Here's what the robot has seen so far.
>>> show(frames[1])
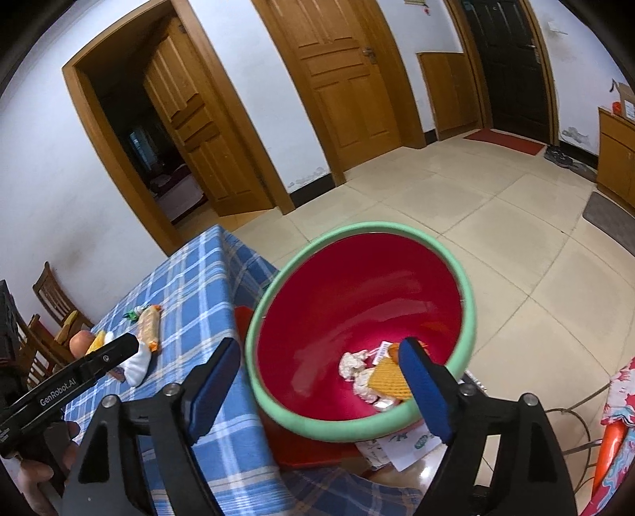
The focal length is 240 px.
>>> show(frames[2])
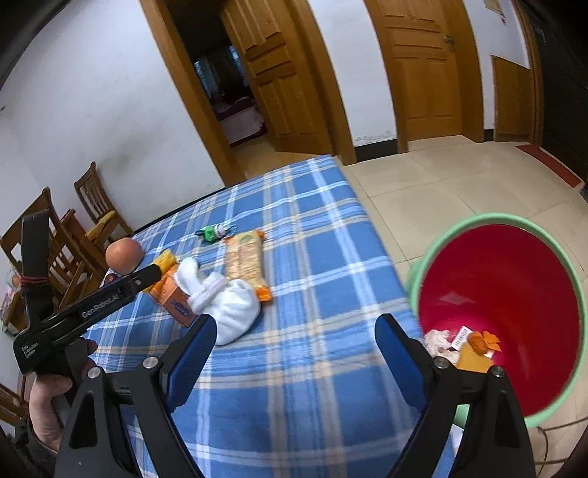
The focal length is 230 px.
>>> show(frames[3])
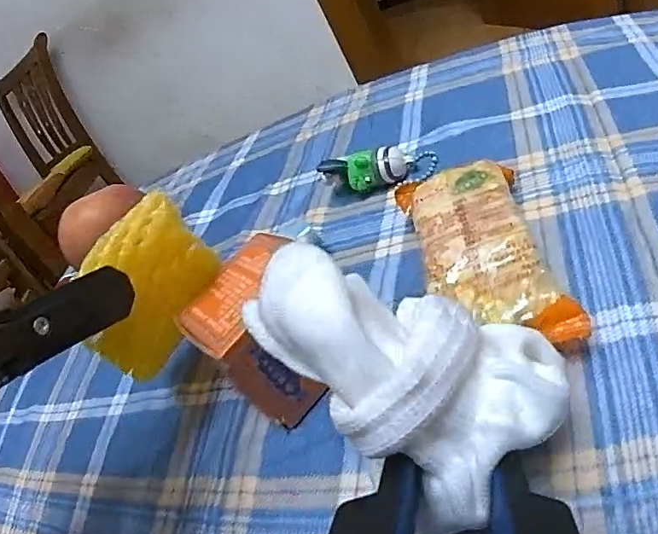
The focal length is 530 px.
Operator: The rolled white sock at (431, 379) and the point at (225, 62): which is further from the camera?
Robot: The point at (225, 62)
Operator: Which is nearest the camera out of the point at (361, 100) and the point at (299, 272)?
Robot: The point at (299, 272)
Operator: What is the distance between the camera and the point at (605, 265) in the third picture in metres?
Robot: 0.164 m
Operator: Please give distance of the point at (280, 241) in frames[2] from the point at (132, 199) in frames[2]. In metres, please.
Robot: 1.912 m
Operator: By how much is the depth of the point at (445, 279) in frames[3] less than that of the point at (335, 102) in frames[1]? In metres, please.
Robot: 1.397 m
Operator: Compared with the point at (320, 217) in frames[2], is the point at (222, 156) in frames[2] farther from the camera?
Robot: Yes
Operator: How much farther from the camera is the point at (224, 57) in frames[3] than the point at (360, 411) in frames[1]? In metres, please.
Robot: 1.259 m
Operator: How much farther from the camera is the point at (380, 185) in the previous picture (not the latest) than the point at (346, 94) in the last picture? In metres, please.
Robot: 0.853 m
